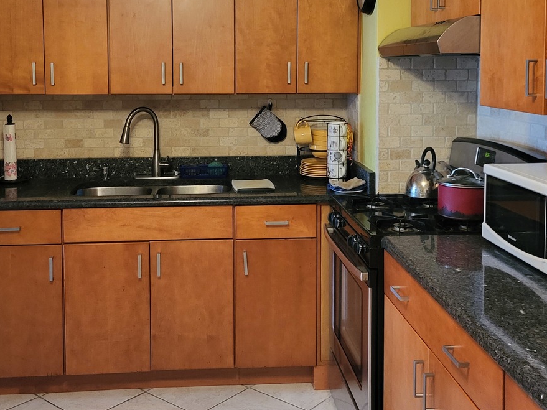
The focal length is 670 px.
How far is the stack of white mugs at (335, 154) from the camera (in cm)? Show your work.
Edges: (337, 121), (337, 180)
Real size ≈ 29.9 cm
Size in pixels = 180 − 121 = 59 px
Distance = focal length × real size / size in pixels = 670 × 29.9 / 59 = 339.5 cm
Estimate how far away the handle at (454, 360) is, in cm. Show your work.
Edges: (442, 346), (468, 367)
Real size ≈ 8.2 cm
Size in pixels = √((468 − 442)² + (367 − 346)²) = 33 px
Distance = focal length × real size / size in pixels = 670 × 8.2 / 33 = 166.5 cm
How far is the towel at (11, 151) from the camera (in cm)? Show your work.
Edges: (9, 113), (10, 181)
Real size ≈ 33.9 cm
Size in pixels = √((10 − 9)² + (181 − 113)²) = 68 px
Distance = focal length × real size / size in pixels = 670 × 33.9 / 68 = 334.0 cm
